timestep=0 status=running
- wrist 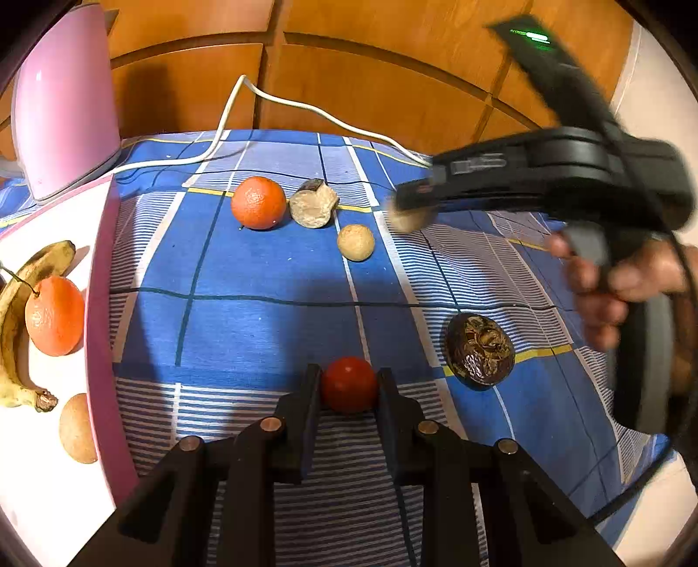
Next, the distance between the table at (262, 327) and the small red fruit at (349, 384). Estimated: 2.2 inches.
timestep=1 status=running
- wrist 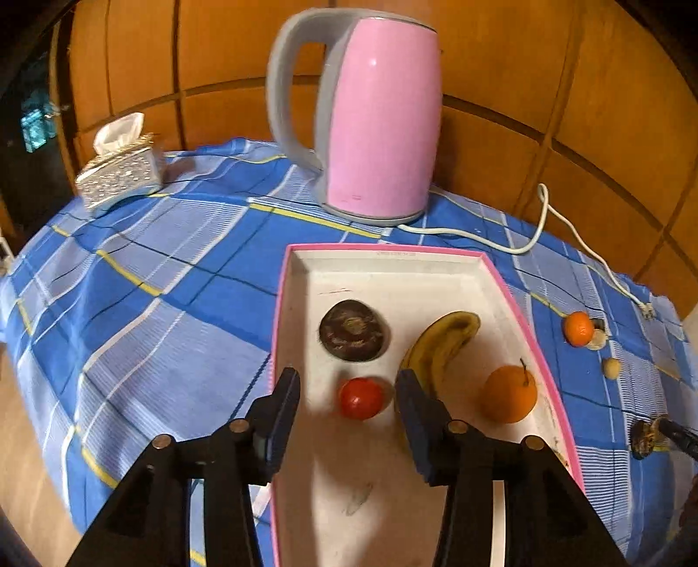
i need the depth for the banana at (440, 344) Close to 6.5 inches.
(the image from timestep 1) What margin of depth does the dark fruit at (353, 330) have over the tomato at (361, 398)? Roughly 1.2 inches farther from the camera.
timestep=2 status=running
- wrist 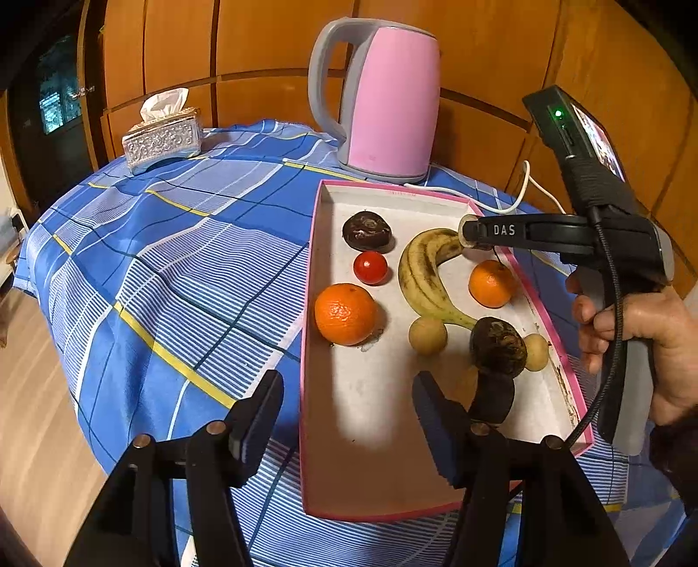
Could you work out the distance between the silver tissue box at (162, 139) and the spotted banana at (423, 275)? I get 21.1 inches.
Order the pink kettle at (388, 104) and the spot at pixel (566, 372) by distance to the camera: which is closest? The spot at pixel (566, 372), by the look of it.
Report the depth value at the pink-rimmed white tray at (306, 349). It's roughly 5.5 inches from the lens.
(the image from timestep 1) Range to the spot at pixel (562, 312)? The spot at pixel (562, 312) sits about 9.6 inches away.
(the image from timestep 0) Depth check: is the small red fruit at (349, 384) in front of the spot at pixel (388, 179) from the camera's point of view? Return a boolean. true
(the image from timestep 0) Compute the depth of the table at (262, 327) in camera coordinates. 5.2 inches from the camera.
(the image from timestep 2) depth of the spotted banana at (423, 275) That's 7.5 inches.
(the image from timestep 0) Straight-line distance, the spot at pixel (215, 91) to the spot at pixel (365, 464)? Looks like 18.4 inches.
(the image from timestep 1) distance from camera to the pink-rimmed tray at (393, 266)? It's 9.3 inches away.
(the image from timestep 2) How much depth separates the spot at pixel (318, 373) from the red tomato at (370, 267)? About 1.7 inches further away.
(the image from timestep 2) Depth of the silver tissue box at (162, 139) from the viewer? 13.9 inches or so.
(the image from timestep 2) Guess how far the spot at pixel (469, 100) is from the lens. That's 14.0 inches.
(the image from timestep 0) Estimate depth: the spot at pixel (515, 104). Looks like 13.0 inches.
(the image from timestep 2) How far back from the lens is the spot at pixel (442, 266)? Looks like 9.4 inches.
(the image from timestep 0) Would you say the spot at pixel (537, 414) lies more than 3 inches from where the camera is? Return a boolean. true
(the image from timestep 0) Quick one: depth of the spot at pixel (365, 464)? The camera is 3.9 inches from the spot at pixel (365, 464).
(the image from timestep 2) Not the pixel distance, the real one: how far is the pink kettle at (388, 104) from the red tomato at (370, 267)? Roughly 9.3 inches in a straight line.
